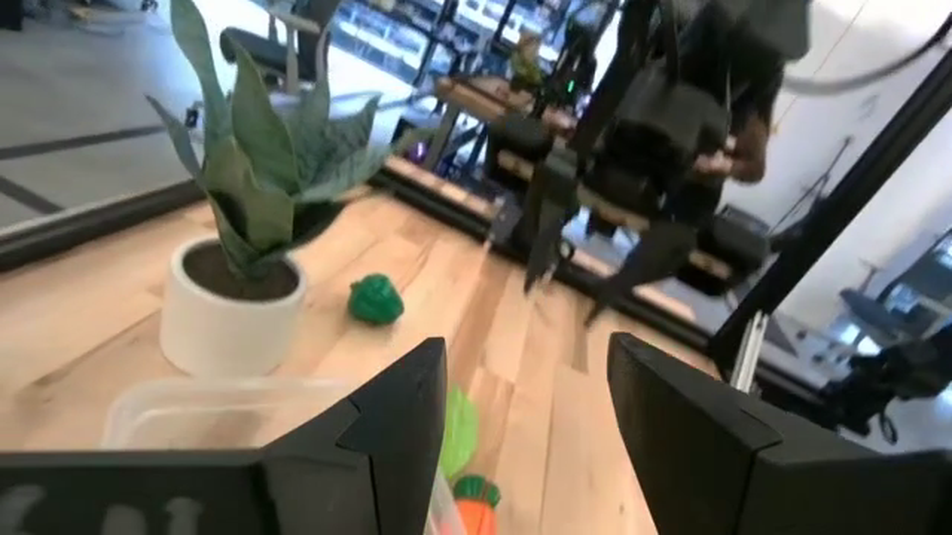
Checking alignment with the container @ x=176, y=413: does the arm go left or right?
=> Left!
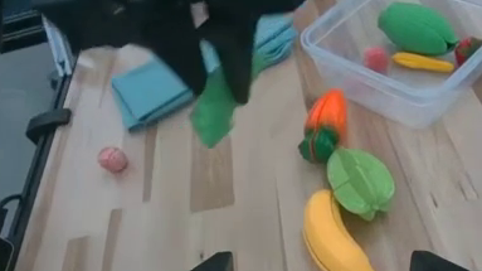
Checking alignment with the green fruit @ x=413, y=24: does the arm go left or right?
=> Right!
